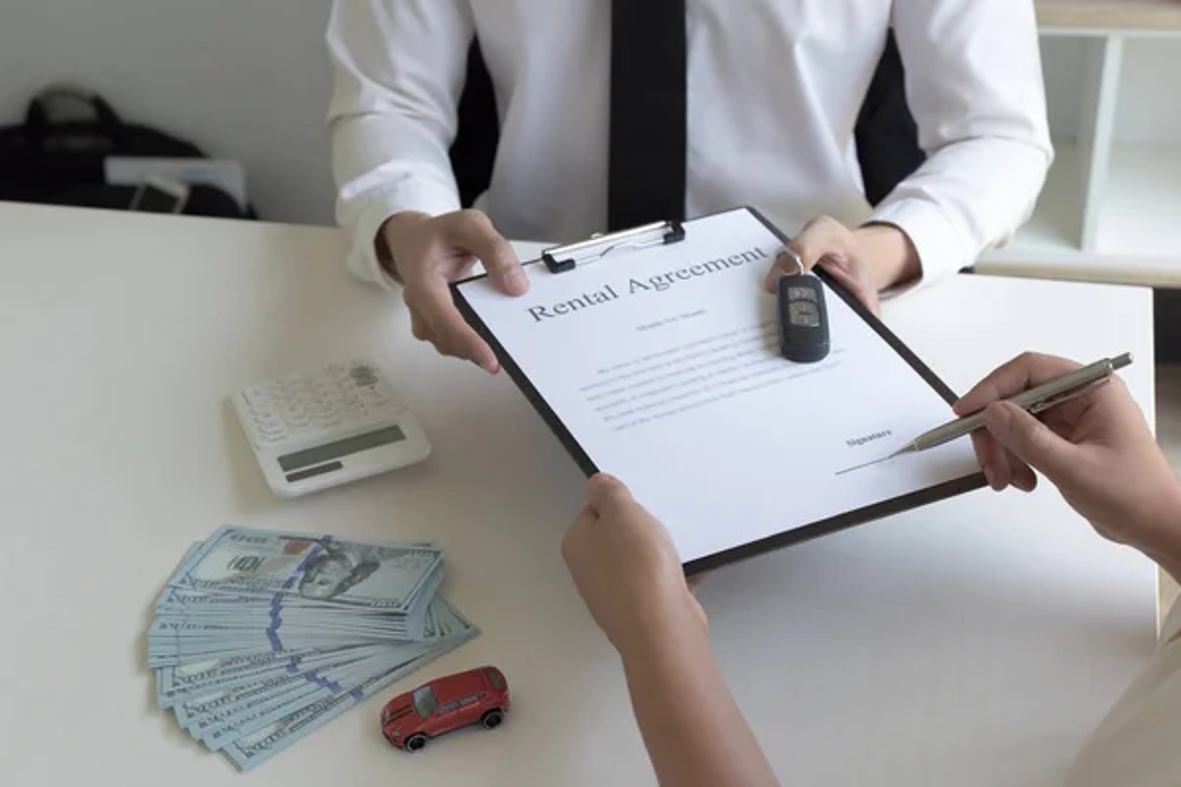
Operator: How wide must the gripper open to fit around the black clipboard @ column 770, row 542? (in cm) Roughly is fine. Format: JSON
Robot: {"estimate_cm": 20}
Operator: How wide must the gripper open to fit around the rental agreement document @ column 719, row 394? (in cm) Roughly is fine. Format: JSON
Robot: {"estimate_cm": 19}
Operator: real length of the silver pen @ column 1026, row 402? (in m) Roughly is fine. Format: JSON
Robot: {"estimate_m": 0.15}
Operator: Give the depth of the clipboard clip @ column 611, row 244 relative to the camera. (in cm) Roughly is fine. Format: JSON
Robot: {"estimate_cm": 134}
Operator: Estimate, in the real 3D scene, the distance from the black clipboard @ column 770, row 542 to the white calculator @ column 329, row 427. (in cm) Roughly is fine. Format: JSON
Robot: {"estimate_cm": 33}
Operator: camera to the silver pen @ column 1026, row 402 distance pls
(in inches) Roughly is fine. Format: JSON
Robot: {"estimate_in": 46}
